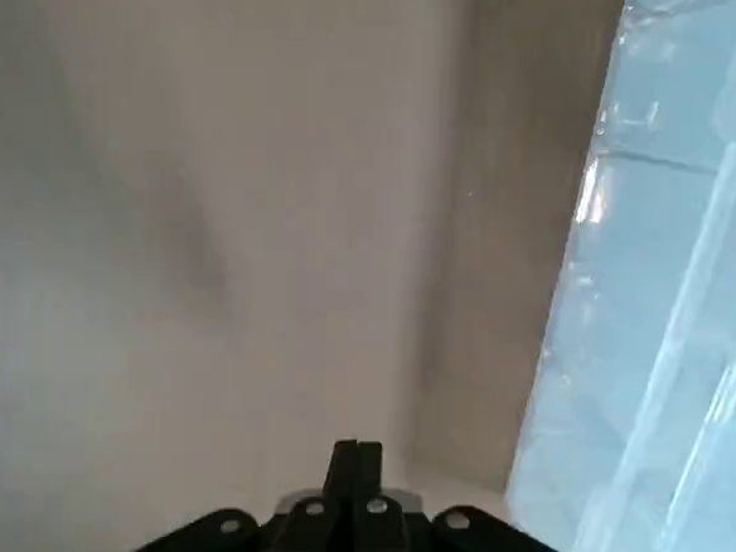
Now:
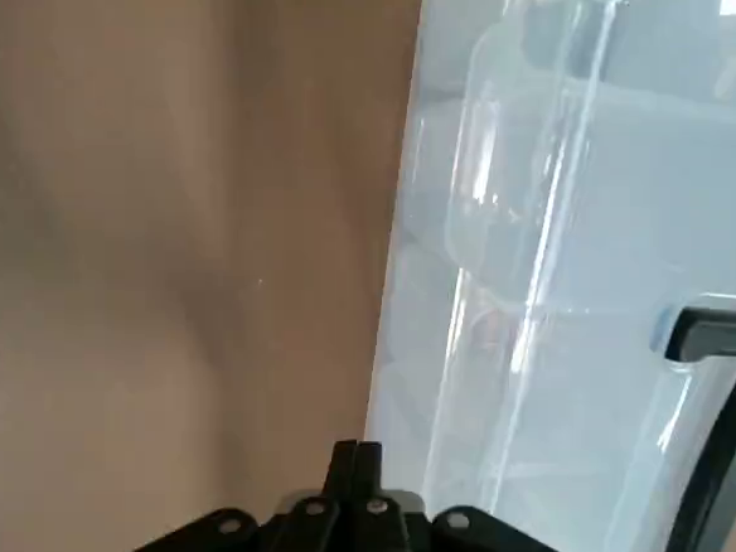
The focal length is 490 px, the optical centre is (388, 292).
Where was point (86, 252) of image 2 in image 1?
[329, 183]
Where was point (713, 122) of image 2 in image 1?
out of view
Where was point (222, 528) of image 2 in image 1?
on the gripper
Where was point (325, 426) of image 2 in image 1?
[503, 348]
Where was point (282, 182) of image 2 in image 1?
[493, 122]
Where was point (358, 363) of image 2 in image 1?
[538, 291]
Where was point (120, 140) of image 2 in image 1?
[366, 85]
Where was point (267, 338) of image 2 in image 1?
[464, 264]
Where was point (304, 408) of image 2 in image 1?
[487, 330]
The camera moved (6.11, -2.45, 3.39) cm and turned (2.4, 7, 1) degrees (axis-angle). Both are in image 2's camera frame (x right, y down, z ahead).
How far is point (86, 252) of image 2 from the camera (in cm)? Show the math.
Same point in image 1: (329, 183)
Lens distortion: small
Without the rotation = (329, 183) rotated by (-2.4, -7, -1) degrees = (266, 204)
Parallax in x = 266 - 86 = 180 px
Pixels from centre = 266 - 388 = -122 px
Depth = (focal length * move right - pixels from centre * move ahead) / parallax = (490 * 6.11 - (-122) * 3.39) / 180 = (2993.9 - (-413.58)) / 180 = 3407.48 / 180 = 18.9 cm
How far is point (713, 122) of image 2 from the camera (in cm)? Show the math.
Same point in image 1: out of view, so can't triangulate
Depth ~ 23.2 cm
